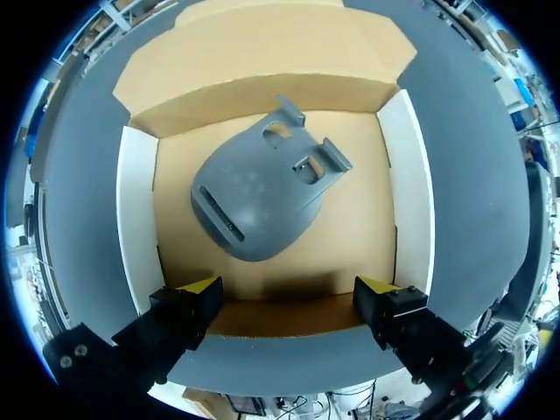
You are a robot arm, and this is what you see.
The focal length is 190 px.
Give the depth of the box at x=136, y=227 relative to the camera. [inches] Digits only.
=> 4.0
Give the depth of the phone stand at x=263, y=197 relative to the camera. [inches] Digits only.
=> 4.4
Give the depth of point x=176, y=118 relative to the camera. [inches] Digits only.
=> 4.2
